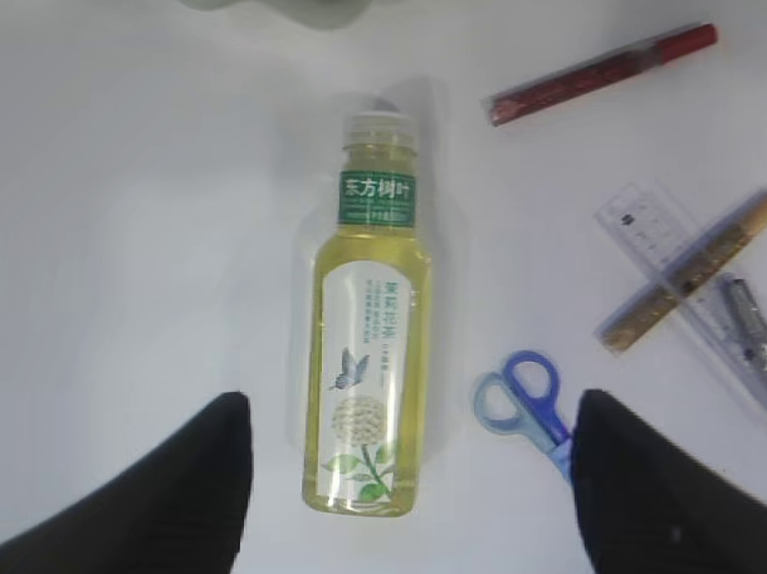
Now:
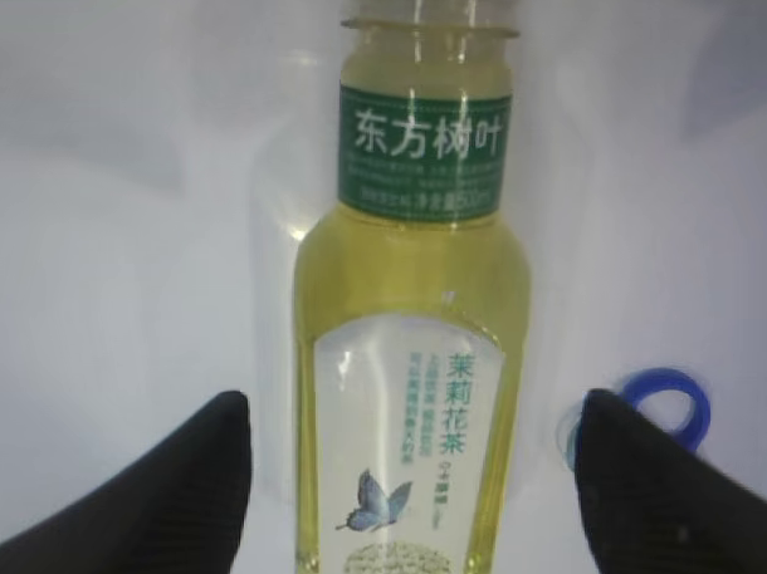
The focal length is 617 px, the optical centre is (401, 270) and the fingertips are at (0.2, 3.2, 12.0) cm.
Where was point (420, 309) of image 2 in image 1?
[373, 260]
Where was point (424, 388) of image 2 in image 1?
[374, 299]
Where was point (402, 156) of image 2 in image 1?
[365, 195]
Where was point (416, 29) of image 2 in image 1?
[371, 144]
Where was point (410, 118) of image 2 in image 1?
[368, 179]
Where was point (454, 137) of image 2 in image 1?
[387, 187]
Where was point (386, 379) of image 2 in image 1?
[355, 295]
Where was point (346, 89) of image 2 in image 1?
[342, 173]
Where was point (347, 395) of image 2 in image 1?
[337, 303]
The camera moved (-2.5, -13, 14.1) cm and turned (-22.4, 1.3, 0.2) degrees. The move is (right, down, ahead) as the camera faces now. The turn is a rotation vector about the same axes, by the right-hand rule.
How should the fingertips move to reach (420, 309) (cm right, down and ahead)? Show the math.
Match in image 1: (373, 260)
Lens distortion: small
With the camera's turn undone = (373, 260) rotated by (22.4, -1.3, -0.2) degrees = (355, 4)
Disparity in y = 4 - 309 = -305 px
Pixels from centre = 4 - 270 = -266 px
Depth = (focal length * move down - pixels from centre * move ahead) / disparity = (617 * (-13) - (-266) * 14.1) / (-305) = (-8021 - (-3750.6)) / (-305) = -4270.4 / (-305) = 14.0 cm
Right of the camera = (x - centre x) * depth / focal length = (420 - 401) * 14.0 / 617 = 0.4 cm
Down from the camera = (y - centre y) * depth / focal length = (309 - 270) * 14.0 / 617 = 0.9 cm
From the fingertips = (right, down, depth) - fingertips = (0.4, 0.9, 14.0) - (0.2, 3.2, 12.0) = (0.2, -2.3, 2.0) cm
If I closed now, would that point be between the fingertips? no
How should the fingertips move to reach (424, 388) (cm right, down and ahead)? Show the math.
Match in image 1: (374, 299)
Lens distortion: small
With the camera's turn undone = (374, 299) rotated by (22.4, -1.3, -0.2) degrees = (357, 49)
Disparity in y = 49 - 388 = -339 px
Pixels from centre = 49 - 270 = -221 px
Depth = (focal length * move down - pixels from centre * move ahead) / disparity = (617 * (-13) - (-221) * 14.1) / (-339) = (-8021 - (-3116.1)) / (-339) = -4904.9 / (-339) = 14.5 cm
Right of the camera = (x - centre x) * depth / focal length = (424 - 401) * 14.5 / 617 = 0.5 cm
Down from the camera = (y - centre y) * depth / focal length = (388 - 270) * 14.5 / 617 = 2.8 cm
From the fingertips = (right, down, depth) - fingertips = (0.5, 2.8, 14.5) - (0.2, 3.2, 12.0) = (0.3, -0.4, 2.5) cm
If I closed now, would that point be between the fingertips? no
